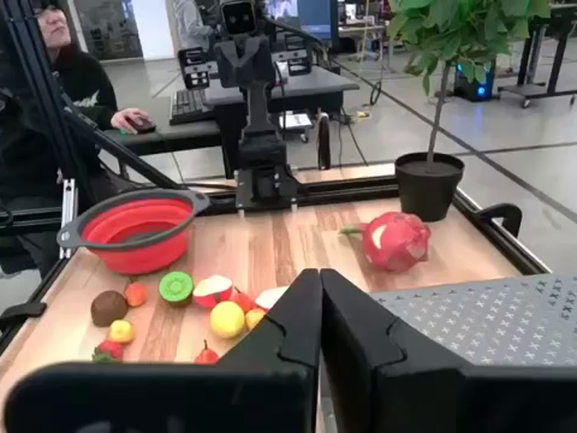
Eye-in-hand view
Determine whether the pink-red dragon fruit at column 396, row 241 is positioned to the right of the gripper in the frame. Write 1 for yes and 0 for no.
1
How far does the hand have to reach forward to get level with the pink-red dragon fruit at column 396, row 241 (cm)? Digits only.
39.4
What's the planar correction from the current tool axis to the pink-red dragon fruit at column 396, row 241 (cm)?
right by 14.2 and down by 16.0
